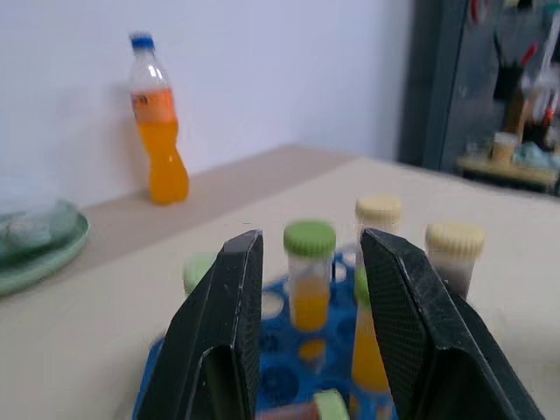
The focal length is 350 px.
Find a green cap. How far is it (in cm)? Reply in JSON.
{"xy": [308, 238], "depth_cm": 21.4}
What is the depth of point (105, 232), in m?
0.488
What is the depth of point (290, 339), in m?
0.242
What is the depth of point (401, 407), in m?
0.070
